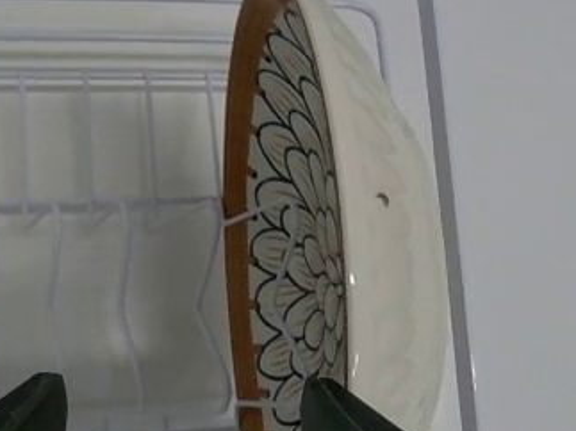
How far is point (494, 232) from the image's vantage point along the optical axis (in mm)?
401

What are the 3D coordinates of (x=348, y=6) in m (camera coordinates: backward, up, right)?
(-0.394, 0.110, 0.031)

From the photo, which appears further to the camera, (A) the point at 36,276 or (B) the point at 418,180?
(A) the point at 36,276

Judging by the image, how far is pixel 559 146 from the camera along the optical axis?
0.42m

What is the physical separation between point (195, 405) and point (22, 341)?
8.8 cm

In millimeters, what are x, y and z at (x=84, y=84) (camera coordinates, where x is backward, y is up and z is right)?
(-347, 65, -101)

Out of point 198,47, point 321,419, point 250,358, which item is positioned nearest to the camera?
point 321,419

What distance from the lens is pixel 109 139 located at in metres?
0.35

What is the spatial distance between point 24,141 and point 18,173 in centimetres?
1.6

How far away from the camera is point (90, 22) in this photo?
35.9cm

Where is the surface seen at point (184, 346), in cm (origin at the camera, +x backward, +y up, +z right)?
(-33.6, -6.4, -5.1)

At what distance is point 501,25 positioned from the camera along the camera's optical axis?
0.43 meters

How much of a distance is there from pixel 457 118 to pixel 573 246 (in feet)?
0.32

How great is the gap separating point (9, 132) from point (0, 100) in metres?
0.02

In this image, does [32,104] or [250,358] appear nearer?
[250,358]

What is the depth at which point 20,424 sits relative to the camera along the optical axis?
4.16 inches

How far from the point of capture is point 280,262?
0.27 metres

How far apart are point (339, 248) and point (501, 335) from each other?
26.9 cm

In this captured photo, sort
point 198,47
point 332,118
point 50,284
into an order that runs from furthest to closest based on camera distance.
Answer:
1. point 198,47
2. point 50,284
3. point 332,118

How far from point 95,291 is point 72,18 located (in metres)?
0.14

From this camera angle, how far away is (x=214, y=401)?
33.4 cm

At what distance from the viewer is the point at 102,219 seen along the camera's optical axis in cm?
33.6

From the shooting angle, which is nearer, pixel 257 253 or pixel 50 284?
pixel 257 253
